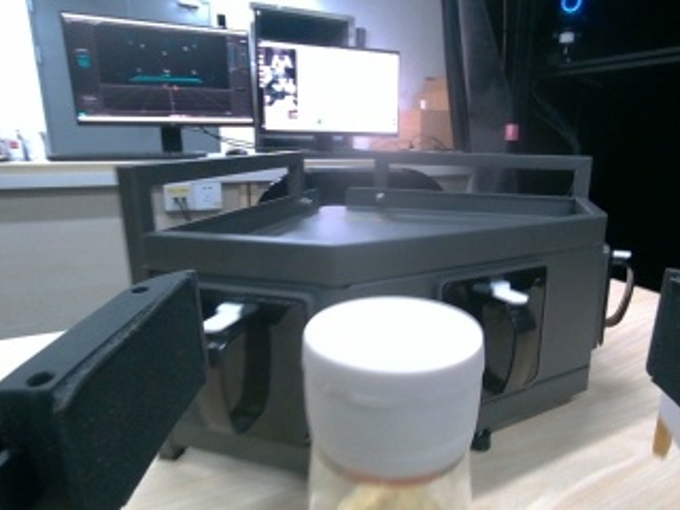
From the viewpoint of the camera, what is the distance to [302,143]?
6.691 ft

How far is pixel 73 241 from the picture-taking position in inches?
58.21

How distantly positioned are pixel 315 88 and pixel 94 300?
3.759ft

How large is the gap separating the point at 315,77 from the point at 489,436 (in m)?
1.83

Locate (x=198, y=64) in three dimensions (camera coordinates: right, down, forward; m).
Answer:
(-0.535, -0.728, 1.815)

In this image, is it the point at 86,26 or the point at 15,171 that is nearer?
the point at 15,171

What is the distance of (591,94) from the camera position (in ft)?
4.82

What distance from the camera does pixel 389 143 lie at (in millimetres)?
2182

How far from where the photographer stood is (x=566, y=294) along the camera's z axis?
31.9 cm

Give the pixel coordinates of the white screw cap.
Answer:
[394, 396]

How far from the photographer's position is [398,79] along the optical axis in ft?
6.60

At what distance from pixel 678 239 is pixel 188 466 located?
4.715ft

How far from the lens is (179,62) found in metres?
1.79

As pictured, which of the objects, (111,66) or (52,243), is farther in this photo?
(111,66)

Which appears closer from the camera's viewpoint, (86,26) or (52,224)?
(52,224)

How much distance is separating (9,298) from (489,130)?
1631 millimetres

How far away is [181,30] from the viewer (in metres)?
1.77

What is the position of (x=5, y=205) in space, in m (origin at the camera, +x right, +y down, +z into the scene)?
(-0.939, -0.141, 1.381)
